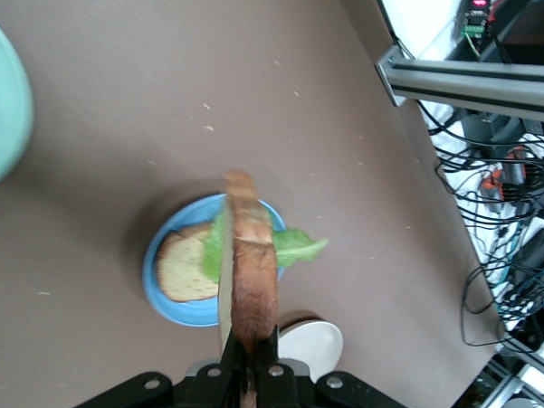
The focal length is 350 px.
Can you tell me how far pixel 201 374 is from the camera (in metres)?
0.12

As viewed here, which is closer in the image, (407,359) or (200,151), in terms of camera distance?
(200,151)

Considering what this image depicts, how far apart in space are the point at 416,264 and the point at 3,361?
0.73 metres

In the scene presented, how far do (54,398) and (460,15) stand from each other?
2.599ft

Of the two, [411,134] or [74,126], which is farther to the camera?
[411,134]

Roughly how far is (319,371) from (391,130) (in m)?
0.49

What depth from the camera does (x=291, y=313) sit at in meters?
0.62

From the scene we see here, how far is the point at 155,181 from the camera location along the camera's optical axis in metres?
0.41

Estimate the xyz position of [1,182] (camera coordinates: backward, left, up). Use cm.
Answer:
(-33.4, 25.8, 2.1)

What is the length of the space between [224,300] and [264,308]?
39 mm

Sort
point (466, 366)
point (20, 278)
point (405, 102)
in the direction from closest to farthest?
point (20, 278), point (405, 102), point (466, 366)

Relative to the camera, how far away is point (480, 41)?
544mm

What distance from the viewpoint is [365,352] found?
799 millimetres

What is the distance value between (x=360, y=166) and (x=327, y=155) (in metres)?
0.08

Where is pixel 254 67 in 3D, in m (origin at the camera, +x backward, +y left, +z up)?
(-0.415, 0.020, 0.160)

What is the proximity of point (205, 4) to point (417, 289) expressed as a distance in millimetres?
724

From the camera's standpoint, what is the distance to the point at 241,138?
17.39 inches

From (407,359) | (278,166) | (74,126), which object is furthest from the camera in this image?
(407,359)

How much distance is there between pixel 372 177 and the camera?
588 mm

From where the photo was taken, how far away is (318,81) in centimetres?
46.4

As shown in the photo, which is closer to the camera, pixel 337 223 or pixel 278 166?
pixel 278 166

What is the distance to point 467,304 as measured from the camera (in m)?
0.98

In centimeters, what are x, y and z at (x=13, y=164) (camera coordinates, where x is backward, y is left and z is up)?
(-33.2, 24.5, 3.7)
